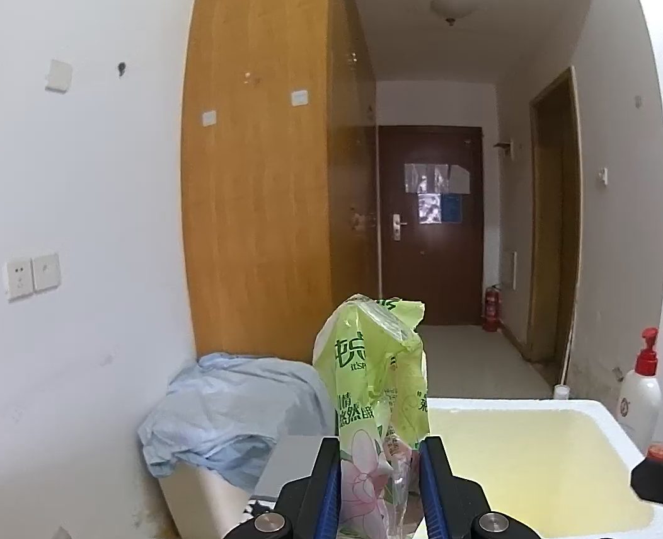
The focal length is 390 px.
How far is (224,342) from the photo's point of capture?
149.7cm

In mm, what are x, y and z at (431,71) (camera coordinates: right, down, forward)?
(882, -1974, 3355)

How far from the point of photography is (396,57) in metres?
3.067

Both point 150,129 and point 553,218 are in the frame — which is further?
point 553,218

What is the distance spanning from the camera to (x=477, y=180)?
3606 mm

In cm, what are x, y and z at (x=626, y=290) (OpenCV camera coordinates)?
(127.3, 3.1, 134.3)

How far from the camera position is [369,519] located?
3.56 inches

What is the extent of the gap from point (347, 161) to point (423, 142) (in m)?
2.134

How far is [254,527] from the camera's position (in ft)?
0.234

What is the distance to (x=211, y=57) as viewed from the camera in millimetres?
1368

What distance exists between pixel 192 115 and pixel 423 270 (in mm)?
2877

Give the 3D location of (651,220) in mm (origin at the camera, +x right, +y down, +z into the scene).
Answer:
(1224, -269, 1136)

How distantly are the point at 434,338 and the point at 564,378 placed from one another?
1521 millimetres

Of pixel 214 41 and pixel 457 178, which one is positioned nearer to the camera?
pixel 214 41

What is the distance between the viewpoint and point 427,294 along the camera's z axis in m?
3.814

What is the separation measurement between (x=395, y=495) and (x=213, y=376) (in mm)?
1383

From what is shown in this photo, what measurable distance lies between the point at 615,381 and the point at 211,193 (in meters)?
1.904

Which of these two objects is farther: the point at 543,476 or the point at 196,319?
the point at 196,319

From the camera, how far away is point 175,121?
137.4 centimetres

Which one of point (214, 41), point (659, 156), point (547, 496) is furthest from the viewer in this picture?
point (214, 41)

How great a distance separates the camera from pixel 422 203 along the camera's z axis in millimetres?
3736

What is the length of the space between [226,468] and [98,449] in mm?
393

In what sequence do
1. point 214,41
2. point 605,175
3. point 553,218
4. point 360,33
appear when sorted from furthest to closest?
1. point 553,218
2. point 360,33
3. point 605,175
4. point 214,41
